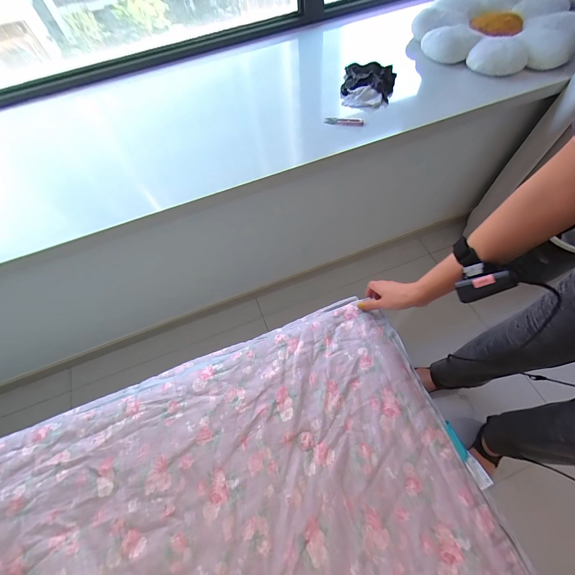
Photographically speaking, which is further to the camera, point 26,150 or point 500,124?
point 26,150

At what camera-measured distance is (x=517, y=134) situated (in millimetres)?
911

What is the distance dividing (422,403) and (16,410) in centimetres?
140.0

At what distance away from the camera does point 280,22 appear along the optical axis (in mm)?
974

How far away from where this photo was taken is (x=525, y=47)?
30.76 inches

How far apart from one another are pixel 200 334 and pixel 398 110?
106.3 cm

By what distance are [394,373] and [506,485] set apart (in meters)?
0.724

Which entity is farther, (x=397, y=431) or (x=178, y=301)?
(x=178, y=301)

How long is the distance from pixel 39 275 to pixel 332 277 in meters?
0.983

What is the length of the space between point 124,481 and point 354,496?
1.190 feet

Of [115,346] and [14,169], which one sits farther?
[14,169]

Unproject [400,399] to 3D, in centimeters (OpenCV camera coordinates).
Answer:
(19.2, 19.0, 47.8)

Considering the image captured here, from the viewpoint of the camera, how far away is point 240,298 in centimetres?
117.3

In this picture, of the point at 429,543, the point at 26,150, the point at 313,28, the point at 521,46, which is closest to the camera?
the point at 429,543

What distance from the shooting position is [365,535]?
0.407m

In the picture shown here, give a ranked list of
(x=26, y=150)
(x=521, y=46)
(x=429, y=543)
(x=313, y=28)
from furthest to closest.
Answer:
1. (x=26, y=150)
2. (x=313, y=28)
3. (x=521, y=46)
4. (x=429, y=543)

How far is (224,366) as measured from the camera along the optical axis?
529 millimetres

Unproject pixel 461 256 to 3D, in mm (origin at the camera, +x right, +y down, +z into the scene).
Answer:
(263, -46, 424)

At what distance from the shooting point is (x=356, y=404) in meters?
0.483

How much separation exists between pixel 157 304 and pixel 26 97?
831 millimetres

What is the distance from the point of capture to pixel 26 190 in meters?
1.471

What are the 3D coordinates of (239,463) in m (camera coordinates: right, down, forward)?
(-0.077, 0.279, 0.446)

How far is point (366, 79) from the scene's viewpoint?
0.785m
